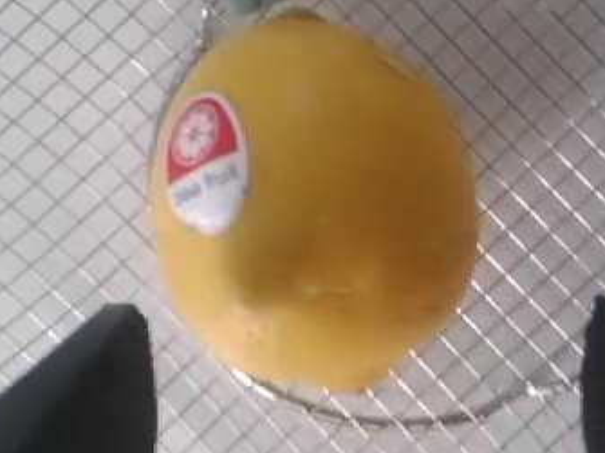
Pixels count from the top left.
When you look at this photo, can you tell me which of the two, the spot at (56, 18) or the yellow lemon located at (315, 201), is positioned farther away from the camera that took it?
spot at (56, 18)
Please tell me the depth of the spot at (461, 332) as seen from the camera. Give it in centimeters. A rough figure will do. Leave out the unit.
19
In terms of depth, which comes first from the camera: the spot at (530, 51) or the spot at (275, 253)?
spot at (275, 253)
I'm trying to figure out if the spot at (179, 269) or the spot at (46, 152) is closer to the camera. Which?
spot at (179, 269)
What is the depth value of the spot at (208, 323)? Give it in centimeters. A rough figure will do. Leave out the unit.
15
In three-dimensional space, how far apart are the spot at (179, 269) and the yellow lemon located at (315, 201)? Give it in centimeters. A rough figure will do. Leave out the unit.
3
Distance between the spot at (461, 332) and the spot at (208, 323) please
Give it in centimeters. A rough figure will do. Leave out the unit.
7
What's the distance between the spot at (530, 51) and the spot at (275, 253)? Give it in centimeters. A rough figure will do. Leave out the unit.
8
